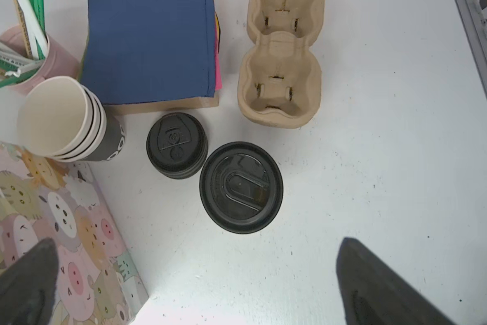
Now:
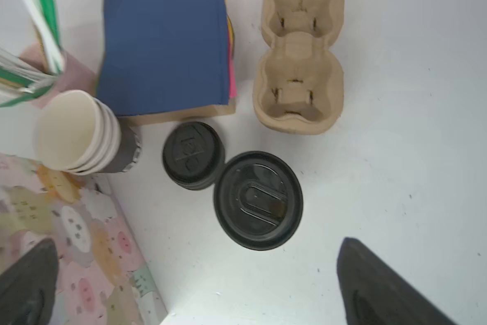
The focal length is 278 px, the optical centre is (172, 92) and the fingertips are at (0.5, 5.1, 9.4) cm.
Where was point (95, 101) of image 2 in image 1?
[83, 88]
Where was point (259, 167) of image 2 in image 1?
[244, 156]
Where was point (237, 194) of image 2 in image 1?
[222, 181]
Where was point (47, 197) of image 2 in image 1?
[33, 182]
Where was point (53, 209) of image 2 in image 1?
[40, 195]
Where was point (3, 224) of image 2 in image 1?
out of view
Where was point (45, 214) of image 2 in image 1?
[33, 199]
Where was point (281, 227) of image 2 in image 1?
[263, 212]
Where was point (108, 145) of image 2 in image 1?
[95, 134]
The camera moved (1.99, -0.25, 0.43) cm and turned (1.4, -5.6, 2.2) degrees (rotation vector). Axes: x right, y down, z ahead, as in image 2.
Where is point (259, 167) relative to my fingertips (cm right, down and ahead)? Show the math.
Same point in image 1: (244, 156)
Lens distortion: small
Without the rotation = (244, 156) rotated by (-1.4, 5.6, -2.2) degrees = (277, 162)
Shift in x = 277 - 259 = 18 px
Pixels from centre = 277 - 172 = 105 px
Depth = (focal length × move right - pixels from centre × move ahead) / shift = (278 × 1.99 - 105 × 0.43) / 18 = (553.22 - 45.15) / 18 = 508.07 / 18 = 28.2 cm
Right of the camera ≈ 8.9 cm
Down from the camera ≈ 7.1 cm
From the fingertips = (right, down, depth) - fingertips = (8.9, 7.1, 28.2) - (0.5, 5.1, 9.4) = (8.4, 2.0, 18.8) cm
Would closing now pinch that exact spot? no
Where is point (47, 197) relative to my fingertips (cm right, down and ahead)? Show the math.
Same point in image 1: (33, 182)
Lens distortion: small
Without the rotation = (33, 182) rotated by (-1.4, 5.6, -2.2) degrees = (68, 190)
Shift in x = 68 - 47 = 21 px
Pixels from centre = 68 - 172 = -104 px
Depth = (focal length × move right - pixels from centre × move ahead) / shift = (278 × 1.99 - (-104) × 0.43) / 21 = (553.22 - (-44.72)) / 21 = 597.94 / 21 = 28.5 cm
Right of the camera ≈ -12.9 cm
Down from the camera ≈ 10.0 cm
From the fingertips = (right, down, depth) - fingertips = (-12.9, 10.0, 28.5) - (0.5, 5.1, 9.4) = (-13.4, 4.9, 19.1) cm
Would closing now pinch that exact spot? no
